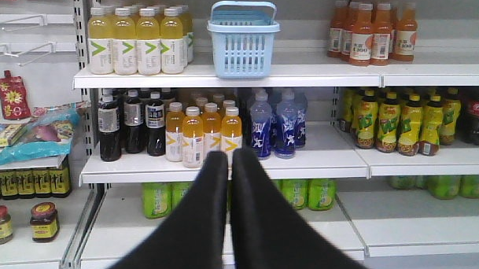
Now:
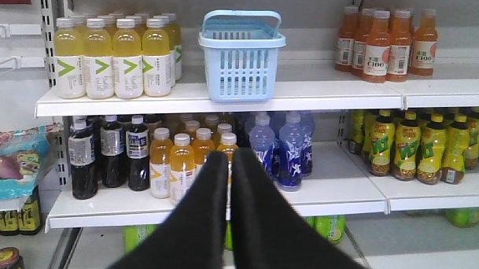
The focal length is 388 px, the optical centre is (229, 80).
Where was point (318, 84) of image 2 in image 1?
[310, 67]
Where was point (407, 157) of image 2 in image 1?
[388, 132]
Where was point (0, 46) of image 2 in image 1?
[38, 33]
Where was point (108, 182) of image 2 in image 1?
[130, 149]
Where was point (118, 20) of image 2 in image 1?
[141, 10]
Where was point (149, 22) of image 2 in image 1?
[166, 11]
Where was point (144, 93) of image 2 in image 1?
[161, 71]
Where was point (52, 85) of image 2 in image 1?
[81, 67]
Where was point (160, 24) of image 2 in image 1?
[175, 13]
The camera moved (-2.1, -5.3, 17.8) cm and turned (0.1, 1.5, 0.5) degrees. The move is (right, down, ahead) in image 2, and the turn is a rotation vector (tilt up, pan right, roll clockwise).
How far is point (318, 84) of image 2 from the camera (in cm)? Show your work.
In image 1: (310, 67)
Lens distortion: small
Without the rotation = (310, 67) rotated by (-0.1, -1.5, -0.5) degrees = (299, 67)
Shift in x = 299 - 318 = -19 px
Pixels from centre = 299 - 229 = 70 px
Depth = (focal length × move right - pixels from centre × move ahead) / shift = (388 × (-2.1) - 70 × 17.8) / (-19) = (-814.8 - 1246) / (-19) = -2060.8 / (-19) = 108.5 cm
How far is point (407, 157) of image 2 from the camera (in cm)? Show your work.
In image 1: (388, 132)
Lens distortion: small
Without the rotation = (388, 132) rotated by (-0.1, -1.5, -0.5) degrees = (377, 131)
Shift in x = 377 - 407 = -30 px
Pixels from centre = 377 - 229 = 148 px
Depth = (focal length × move right - pixels from centre × move ahead) / shift = (388 × (-2.1) - 148 × 17.8) / (-30) = (-814.8 - 2634.4) / (-30) = -3449.2 / (-30) = 115.0 cm
